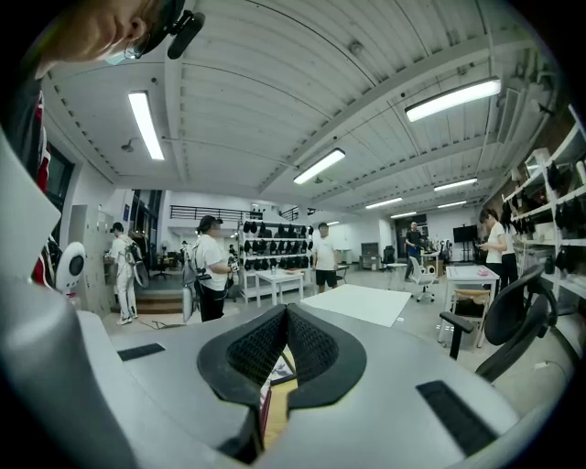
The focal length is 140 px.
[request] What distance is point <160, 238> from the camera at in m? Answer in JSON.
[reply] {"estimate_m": 4.91}
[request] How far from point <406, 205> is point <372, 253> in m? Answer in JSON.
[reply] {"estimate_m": 2.48}
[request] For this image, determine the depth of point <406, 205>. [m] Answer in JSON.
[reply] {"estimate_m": 4.65}
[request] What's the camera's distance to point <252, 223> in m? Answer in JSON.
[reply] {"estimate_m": 3.23}
